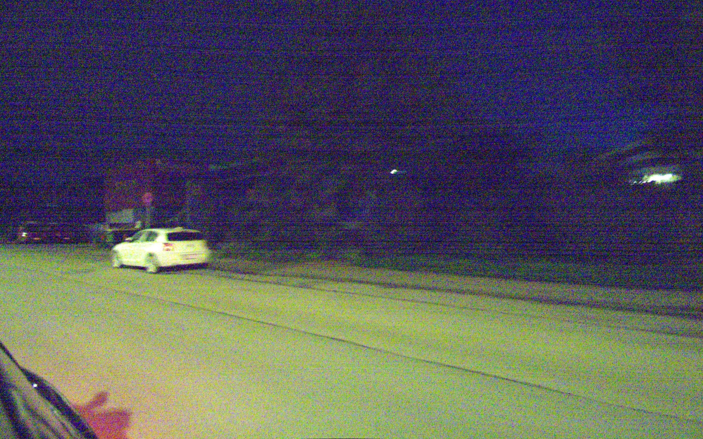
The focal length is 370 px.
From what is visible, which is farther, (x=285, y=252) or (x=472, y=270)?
(x=285, y=252)

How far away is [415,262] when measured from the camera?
10.3m

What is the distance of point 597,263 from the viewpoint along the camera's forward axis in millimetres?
8282

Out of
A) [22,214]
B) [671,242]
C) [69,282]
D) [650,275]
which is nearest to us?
[650,275]

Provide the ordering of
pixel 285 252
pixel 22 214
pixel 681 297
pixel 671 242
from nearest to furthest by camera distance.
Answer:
pixel 681 297
pixel 671 242
pixel 285 252
pixel 22 214

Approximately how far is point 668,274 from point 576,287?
1.61 m

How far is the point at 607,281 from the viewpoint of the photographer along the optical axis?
7.53m

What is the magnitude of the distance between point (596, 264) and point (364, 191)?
23.7 ft

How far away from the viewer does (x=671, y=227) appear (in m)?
7.67

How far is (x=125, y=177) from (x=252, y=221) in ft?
77.1

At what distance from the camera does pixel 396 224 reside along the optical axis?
11184 mm

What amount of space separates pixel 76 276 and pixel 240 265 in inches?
197

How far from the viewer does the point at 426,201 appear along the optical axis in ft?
47.2

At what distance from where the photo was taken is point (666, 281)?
700 centimetres

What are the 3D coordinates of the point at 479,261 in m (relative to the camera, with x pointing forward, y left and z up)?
(9.30, -3.39, -1.06)

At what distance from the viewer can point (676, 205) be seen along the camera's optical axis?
7.63 m

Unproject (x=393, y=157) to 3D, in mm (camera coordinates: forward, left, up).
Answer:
(12685, -1643, 2050)

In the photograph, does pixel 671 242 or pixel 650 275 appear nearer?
pixel 650 275

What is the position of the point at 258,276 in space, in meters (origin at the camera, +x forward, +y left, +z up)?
(11.17, 2.67, -1.72)

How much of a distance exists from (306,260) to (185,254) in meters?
3.97

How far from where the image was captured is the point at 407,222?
11.0 m

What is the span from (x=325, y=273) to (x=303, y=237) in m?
3.78

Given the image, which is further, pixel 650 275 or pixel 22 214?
pixel 22 214
